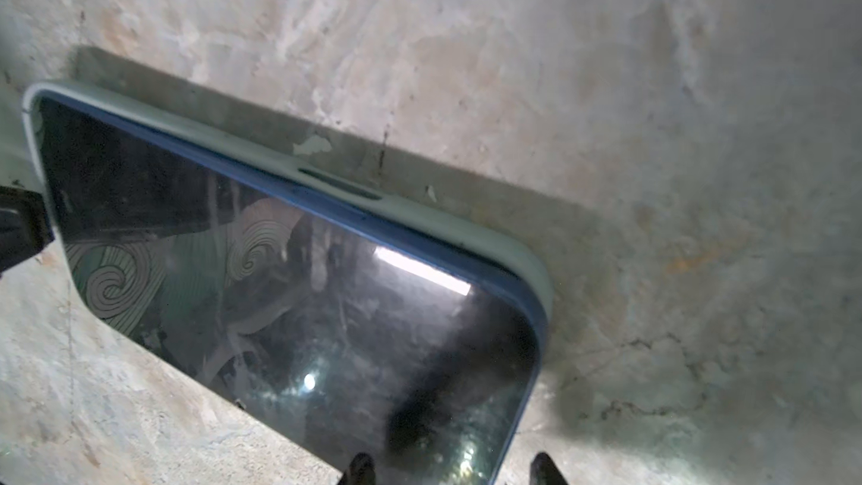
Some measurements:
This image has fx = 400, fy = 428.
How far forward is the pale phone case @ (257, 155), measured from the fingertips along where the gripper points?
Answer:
3.2 cm.
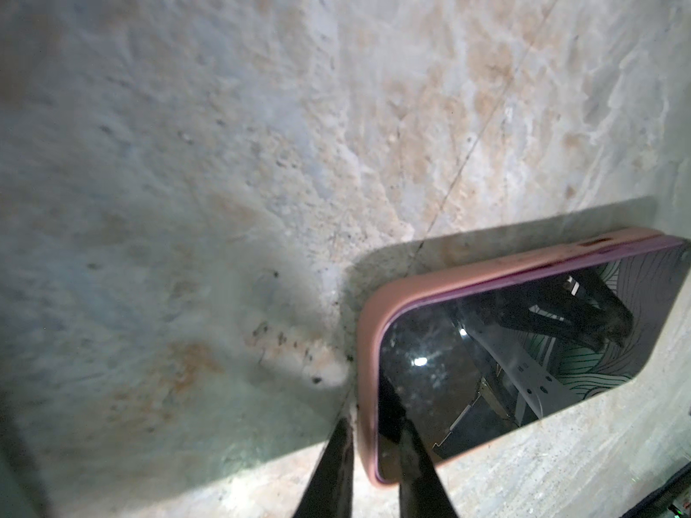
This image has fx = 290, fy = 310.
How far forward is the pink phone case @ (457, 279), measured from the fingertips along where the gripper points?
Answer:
1.2 cm.
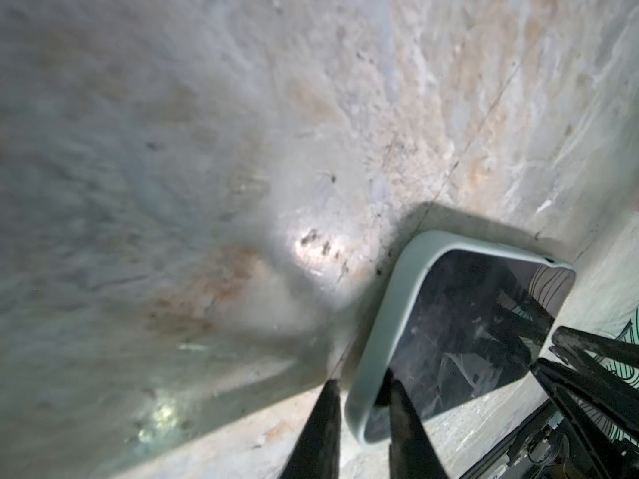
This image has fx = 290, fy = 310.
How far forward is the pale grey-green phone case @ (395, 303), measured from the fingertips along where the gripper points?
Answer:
0.7 cm.
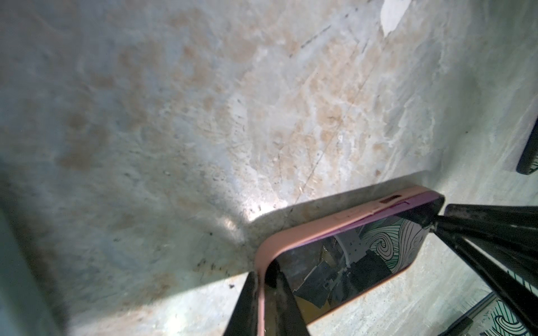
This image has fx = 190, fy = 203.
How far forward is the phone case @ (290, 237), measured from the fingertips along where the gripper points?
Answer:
1.0 cm.
